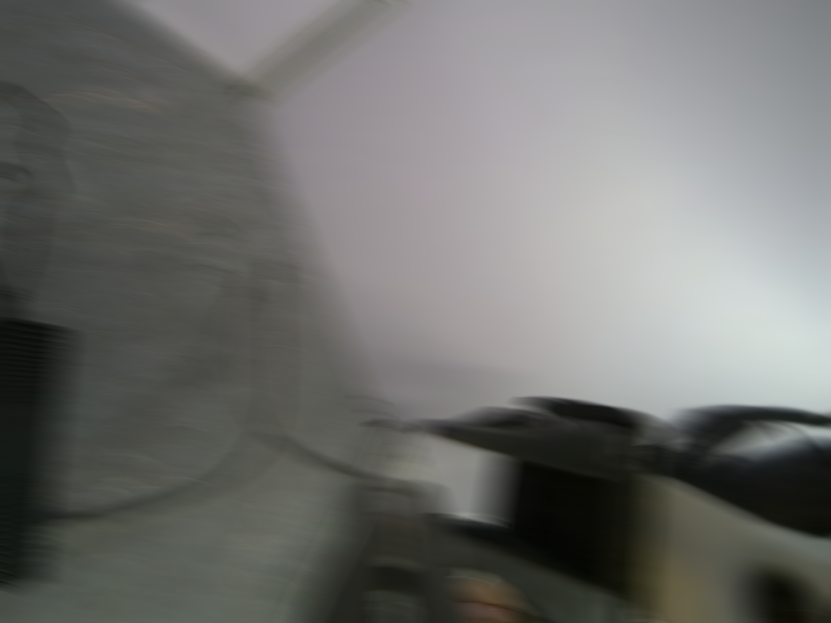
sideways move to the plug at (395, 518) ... Right 0.1 inches.
